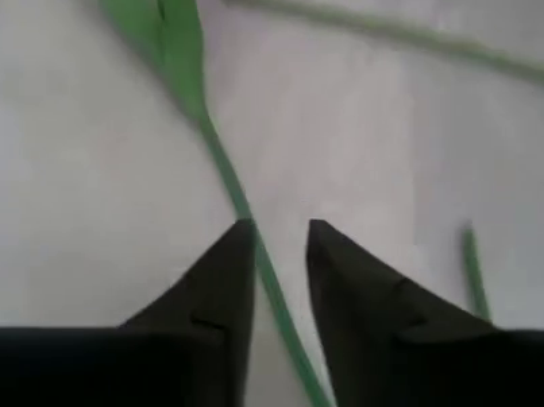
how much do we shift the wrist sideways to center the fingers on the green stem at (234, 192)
left: 1.3 centimeters
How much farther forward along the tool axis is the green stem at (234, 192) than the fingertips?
approximately 4.5 centimeters
